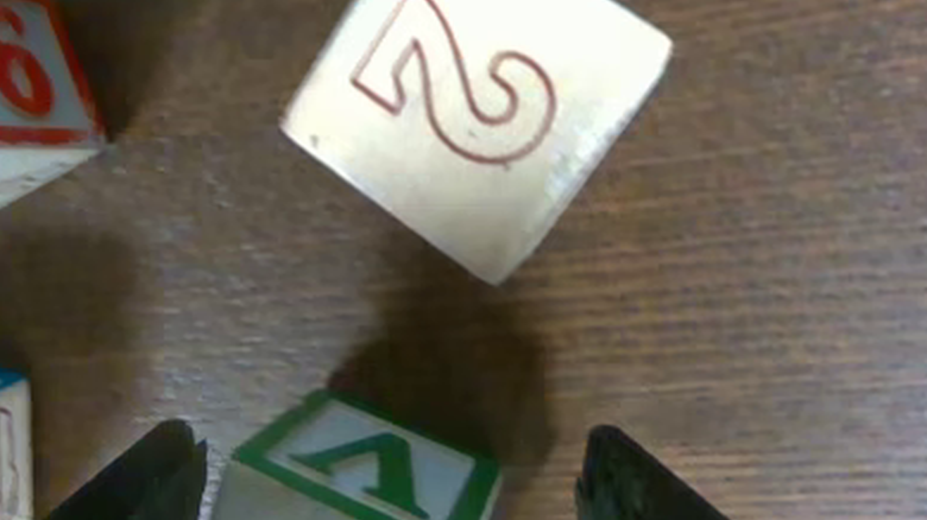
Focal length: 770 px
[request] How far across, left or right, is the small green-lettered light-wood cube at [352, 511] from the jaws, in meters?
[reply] 0.003 m to the left.
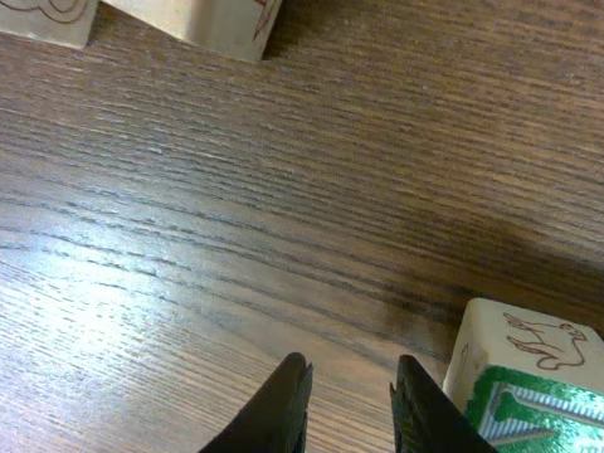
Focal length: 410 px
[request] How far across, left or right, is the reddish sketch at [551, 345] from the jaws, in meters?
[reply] 0.042 m to the right.
